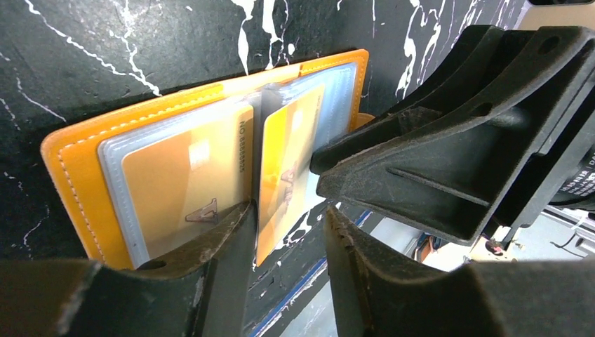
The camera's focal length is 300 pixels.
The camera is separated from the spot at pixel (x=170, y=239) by 116 mm.
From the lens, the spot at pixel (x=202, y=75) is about 106 mm away.
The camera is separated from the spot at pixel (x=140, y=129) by 91 mm.
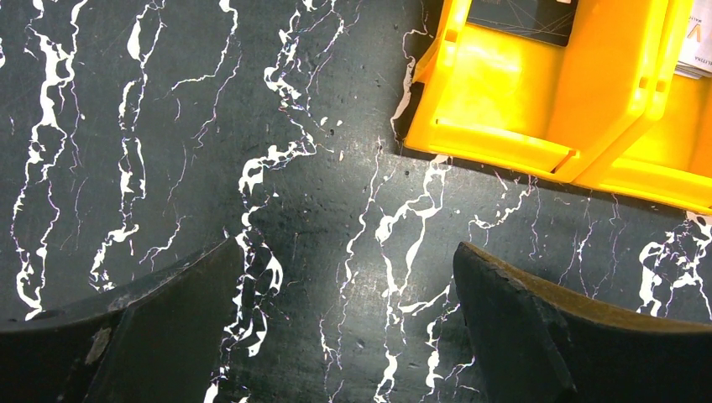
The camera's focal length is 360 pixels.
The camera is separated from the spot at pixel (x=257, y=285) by 272 mm.
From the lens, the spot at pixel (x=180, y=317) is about 99 mm away.
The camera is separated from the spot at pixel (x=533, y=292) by 90 mm.
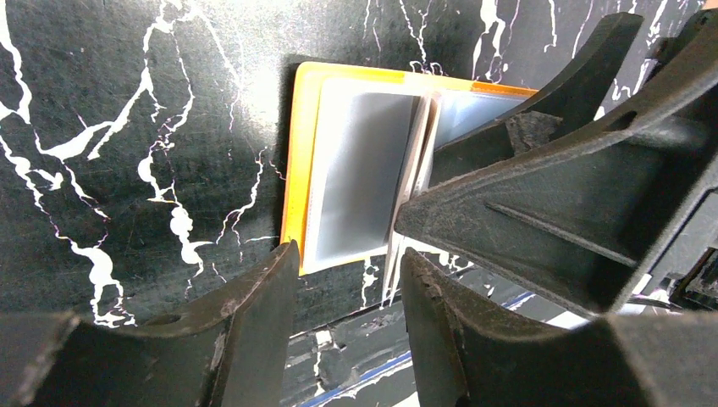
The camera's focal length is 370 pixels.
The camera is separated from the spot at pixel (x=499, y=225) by 136 mm.
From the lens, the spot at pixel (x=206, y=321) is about 71 mm away.
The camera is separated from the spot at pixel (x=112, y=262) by 145 mm.
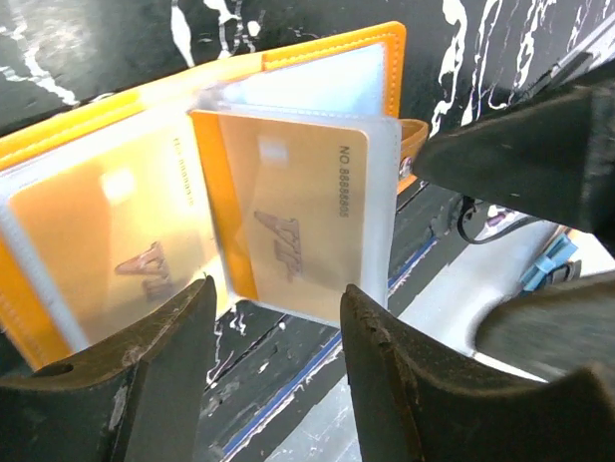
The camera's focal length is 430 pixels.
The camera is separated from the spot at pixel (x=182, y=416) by 99 mm.
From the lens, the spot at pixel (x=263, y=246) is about 152 mm away.
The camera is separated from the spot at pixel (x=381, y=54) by 179 mm.
